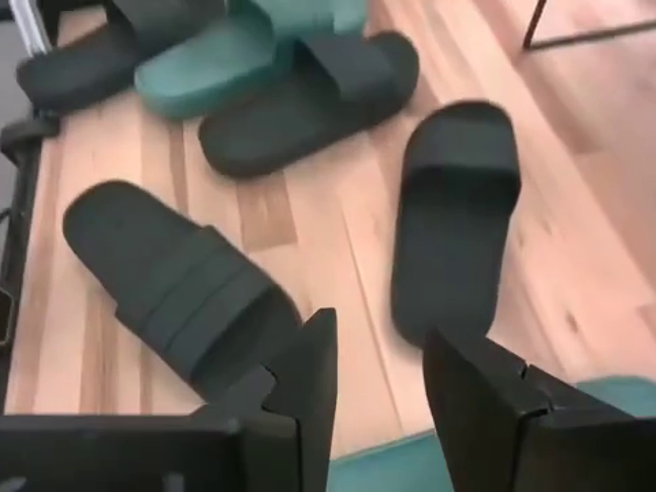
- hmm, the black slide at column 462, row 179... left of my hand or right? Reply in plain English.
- Easy: right.
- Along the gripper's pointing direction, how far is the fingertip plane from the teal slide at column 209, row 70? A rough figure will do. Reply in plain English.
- About 386 mm along the axis.
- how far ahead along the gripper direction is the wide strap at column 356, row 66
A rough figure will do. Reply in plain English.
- Around 339 mm forward.
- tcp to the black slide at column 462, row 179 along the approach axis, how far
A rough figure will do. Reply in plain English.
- Approx. 235 mm.
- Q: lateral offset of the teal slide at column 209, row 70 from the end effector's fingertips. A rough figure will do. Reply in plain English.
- Close to 141 mm left.
